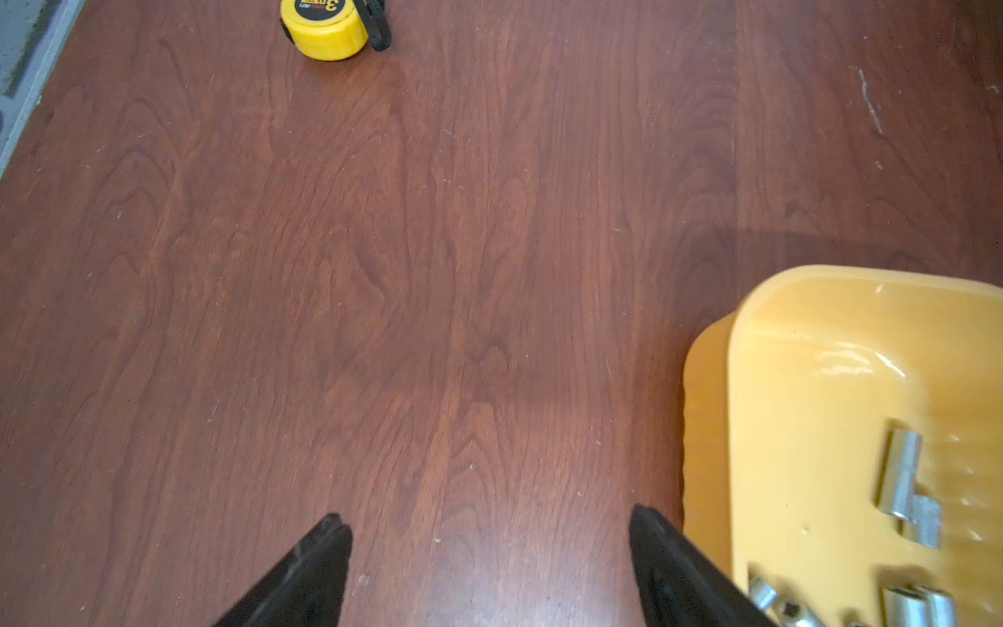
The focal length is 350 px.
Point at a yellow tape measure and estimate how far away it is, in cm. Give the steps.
Position in the image: (325, 27)
Edge pixels: (283, 30), (390, 30)
Size in pixels = 390 - 283 = 107 px
Physical size ≈ 7.7 cm
Distance from the camera = focal length · physical size / size in pixels = 350 · 7.7 / 107 = 25.2 cm
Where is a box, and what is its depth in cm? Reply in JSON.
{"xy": [813, 380], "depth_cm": 22.0}
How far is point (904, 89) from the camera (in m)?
0.268
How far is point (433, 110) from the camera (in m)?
0.262
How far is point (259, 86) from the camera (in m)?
0.266
